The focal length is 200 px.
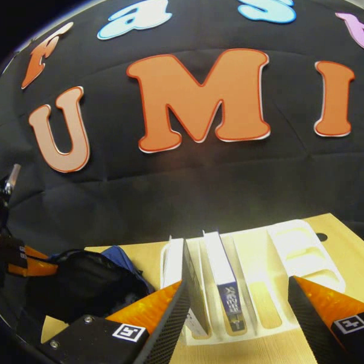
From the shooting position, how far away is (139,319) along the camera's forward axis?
0.276 feet

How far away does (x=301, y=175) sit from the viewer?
1.839 feet

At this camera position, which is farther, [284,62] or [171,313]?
[284,62]

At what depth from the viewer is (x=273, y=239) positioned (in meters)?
0.371

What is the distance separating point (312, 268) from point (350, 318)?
0.324 meters

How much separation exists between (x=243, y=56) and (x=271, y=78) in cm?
10.4

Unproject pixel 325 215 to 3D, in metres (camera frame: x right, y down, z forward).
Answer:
(0.598, 0.151, 0.652)

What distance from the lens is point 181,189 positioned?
23.80 inches

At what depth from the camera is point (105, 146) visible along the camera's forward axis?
0.532 m

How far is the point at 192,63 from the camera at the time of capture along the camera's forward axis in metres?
0.402

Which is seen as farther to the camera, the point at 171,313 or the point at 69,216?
the point at 69,216

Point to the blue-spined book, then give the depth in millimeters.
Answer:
(226, 286), 229 millimeters

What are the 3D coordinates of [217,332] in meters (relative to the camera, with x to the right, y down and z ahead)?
(0.055, 0.390, 0.319)

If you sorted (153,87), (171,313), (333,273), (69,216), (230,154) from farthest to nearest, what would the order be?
1. (69,216)
2. (230,154)
3. (153,87)
4. (333,273)
5. (171,313)

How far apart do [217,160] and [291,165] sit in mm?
238

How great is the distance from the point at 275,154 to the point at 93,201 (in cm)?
62.8

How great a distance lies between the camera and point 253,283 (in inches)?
17.35

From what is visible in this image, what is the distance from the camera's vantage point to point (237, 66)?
39.8 cm
